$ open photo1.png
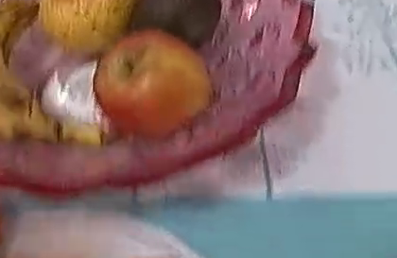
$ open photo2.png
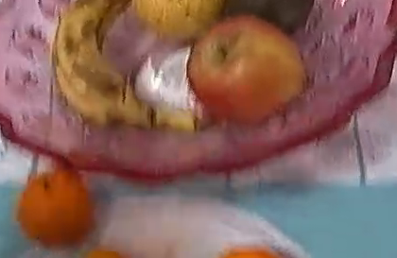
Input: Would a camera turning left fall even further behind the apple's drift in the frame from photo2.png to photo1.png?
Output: no
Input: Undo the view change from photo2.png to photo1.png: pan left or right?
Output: left
